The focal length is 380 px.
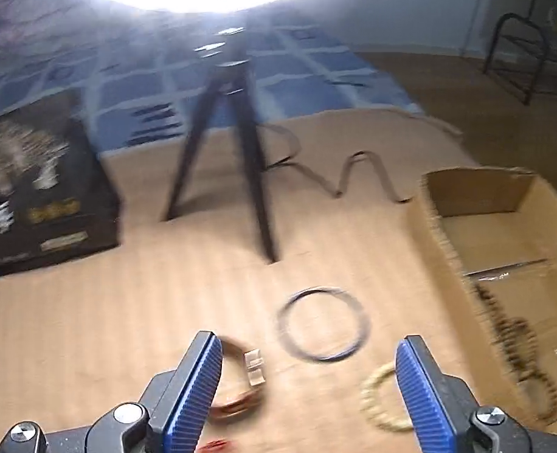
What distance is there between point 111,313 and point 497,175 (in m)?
0.41

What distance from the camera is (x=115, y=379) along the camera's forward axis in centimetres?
25.8

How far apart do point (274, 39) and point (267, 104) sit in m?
0.36

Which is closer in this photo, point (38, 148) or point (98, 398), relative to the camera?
point (98, 398)

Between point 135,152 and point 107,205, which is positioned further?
point 135,152

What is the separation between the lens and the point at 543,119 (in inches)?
52.96

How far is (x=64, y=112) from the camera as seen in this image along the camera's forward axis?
268 mm

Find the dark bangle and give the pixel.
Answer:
(323, 326)

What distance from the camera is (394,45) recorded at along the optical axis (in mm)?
1676

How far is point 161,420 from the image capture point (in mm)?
74

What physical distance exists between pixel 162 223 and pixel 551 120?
1753 millimetres

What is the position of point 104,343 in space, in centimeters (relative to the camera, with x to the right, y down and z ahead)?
(-14.7, 9.5, 28.0)

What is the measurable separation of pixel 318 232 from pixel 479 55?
2079 millimetres

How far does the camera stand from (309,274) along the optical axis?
33.5 centimetres

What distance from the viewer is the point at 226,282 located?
12.90 inches

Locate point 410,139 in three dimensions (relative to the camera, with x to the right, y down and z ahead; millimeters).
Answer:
(184, -125, 499)

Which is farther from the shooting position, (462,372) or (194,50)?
(194,50)

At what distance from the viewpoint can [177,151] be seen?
45.8 centimetres
